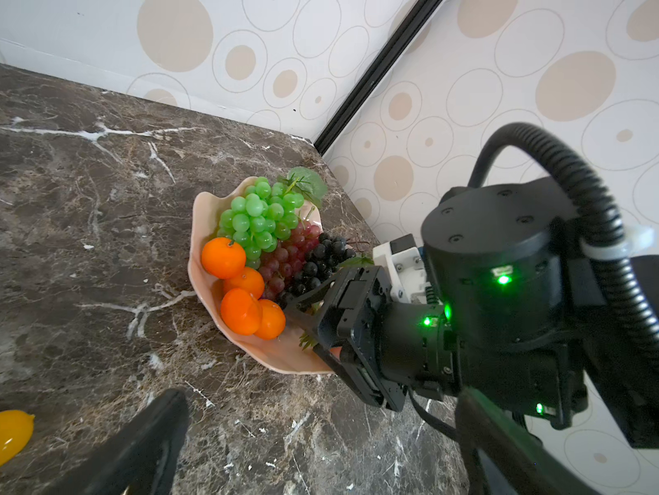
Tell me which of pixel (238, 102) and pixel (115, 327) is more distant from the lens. Pixel (238, 102).
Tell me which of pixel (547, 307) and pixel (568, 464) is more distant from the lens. Pixel (568, 464).
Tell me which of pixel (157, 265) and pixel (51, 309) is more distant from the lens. Pixel (157, 265).
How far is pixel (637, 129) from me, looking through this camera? Approximately 467 mm.
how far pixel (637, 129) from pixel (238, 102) Approximately 696 mm.
